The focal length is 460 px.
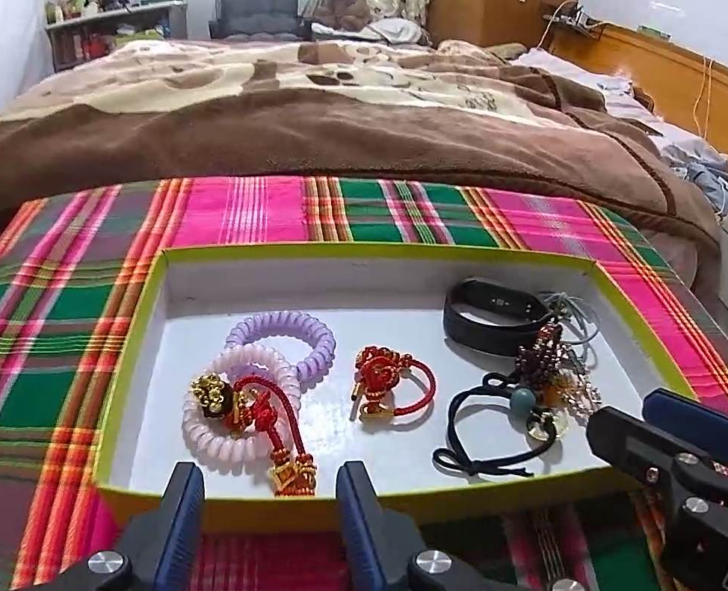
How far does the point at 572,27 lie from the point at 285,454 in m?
2.33

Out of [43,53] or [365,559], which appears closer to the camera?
[365,559]

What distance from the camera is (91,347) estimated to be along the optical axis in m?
0.21

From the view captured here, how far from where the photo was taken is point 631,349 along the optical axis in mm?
252

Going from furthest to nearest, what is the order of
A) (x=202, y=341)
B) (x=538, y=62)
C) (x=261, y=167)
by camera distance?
1. (x=538, y=62)
2. (x=261, y=167)
3. (x=202, y=341)

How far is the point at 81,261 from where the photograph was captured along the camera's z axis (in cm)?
27.7

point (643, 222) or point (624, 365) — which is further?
point (643, 222)

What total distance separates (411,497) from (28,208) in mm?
406

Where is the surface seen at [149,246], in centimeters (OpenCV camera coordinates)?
(-14.8, -3.7, 29.8)

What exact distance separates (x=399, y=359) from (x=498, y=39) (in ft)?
7.51

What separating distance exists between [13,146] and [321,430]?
72.3 cm

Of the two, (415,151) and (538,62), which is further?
(538,62)

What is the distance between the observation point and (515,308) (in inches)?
10.57

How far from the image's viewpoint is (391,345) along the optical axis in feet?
0.79

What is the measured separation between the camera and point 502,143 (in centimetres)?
79.6

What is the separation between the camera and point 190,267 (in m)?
0.24

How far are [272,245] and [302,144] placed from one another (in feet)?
1.59

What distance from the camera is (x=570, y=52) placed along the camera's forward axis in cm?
185.1

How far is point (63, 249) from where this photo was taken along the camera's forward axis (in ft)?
0.92

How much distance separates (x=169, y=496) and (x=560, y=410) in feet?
0.65

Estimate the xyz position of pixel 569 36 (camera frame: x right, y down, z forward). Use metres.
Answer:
(1.058, -1.275, 1.840)

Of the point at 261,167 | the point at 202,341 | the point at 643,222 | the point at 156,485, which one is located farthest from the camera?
the point at 643,222

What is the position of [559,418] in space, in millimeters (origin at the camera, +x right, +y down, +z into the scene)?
(103, 58, 216)
